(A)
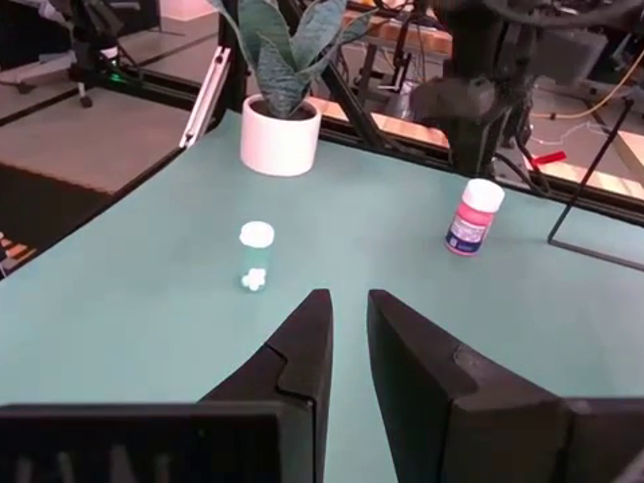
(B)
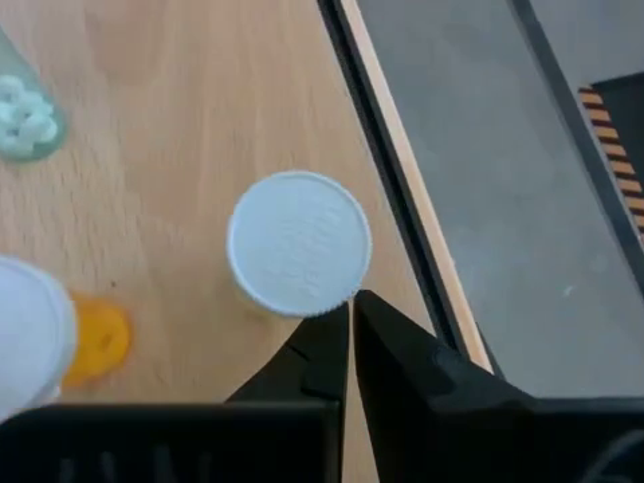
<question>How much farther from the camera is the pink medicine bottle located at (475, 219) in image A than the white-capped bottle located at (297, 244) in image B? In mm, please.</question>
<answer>371 mm</answer>
